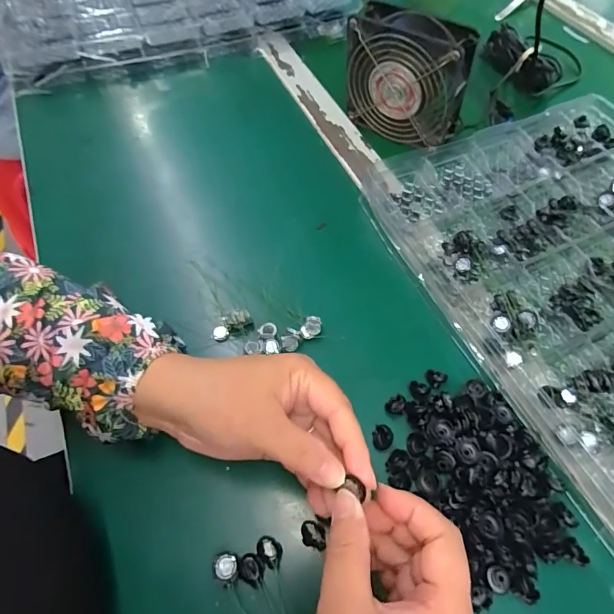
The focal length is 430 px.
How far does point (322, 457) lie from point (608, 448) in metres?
0.204

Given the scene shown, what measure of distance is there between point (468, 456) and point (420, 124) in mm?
335

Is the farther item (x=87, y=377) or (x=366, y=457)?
(x=87, y=377)

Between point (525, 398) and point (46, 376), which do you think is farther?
point (525, 398)

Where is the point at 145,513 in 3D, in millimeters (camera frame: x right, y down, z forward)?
(-115, 148, 320)

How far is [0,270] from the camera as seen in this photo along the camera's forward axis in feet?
0.967

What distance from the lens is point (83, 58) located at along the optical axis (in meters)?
0.522

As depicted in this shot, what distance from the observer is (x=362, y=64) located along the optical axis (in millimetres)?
424

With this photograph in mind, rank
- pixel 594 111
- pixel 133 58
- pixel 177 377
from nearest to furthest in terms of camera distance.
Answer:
pixel 177 377 < pixel 594 111 < pixel 133 58

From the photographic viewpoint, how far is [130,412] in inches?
10.35

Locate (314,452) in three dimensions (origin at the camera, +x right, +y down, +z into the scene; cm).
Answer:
(0.4, 7.3, 21.9)

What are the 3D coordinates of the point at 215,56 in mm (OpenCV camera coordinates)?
(-120, -331, 556)

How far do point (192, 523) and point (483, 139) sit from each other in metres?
0.437

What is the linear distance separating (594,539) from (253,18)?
2.092 ft

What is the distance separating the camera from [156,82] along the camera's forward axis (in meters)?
0.552

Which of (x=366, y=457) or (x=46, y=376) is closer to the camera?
(x=366, y=457)

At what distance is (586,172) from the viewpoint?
0.410m

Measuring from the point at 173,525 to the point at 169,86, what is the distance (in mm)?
515

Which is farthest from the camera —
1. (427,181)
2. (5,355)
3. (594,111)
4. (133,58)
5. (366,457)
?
(133,58)

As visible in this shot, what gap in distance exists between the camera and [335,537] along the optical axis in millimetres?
205

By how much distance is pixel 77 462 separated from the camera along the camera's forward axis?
0.314 m

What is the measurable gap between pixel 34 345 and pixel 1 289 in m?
0.048

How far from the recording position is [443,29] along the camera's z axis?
38.2 centimetres
